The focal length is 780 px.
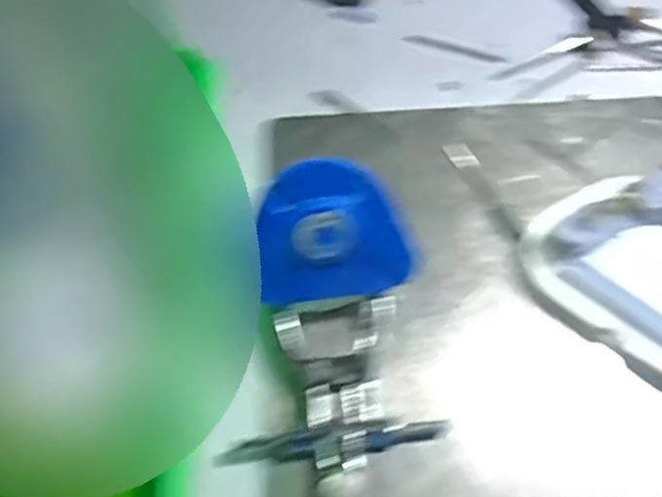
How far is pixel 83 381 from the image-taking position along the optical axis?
0.817 ft

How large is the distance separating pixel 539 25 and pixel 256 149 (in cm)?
14.2

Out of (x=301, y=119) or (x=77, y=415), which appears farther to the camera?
(x=301, y=119)

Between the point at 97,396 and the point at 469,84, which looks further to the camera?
the point at 469,84

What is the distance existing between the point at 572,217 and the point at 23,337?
0.195 metres

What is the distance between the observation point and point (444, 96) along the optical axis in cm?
34.1

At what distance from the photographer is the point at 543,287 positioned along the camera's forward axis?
289 millimetres

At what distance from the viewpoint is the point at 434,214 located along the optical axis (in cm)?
31.4

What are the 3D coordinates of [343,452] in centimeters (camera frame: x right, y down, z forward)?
(0.4, 6.9, 27.0)

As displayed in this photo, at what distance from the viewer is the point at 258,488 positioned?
0.276 m

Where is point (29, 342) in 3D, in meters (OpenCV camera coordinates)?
(-0.094, 0.029, 0.245)

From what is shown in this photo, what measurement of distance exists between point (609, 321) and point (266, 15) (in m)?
0.207

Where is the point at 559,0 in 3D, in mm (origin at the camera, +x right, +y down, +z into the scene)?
(106, -115, 357)

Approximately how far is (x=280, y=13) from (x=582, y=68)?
0.464 ft

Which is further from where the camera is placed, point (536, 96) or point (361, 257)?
point (536, 96)

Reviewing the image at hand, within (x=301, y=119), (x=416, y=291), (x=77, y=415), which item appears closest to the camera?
(x=77, y=415)

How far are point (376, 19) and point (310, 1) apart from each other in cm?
3.4

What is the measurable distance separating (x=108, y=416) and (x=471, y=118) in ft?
0.626

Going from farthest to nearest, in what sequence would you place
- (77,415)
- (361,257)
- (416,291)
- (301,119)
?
(301,119) → (416,291) → (361,257) → (77,415)

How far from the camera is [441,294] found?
1.002ft

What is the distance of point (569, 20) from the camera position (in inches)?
13.85

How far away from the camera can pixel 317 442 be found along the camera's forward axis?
0.891ft

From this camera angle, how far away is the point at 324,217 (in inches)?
10.60
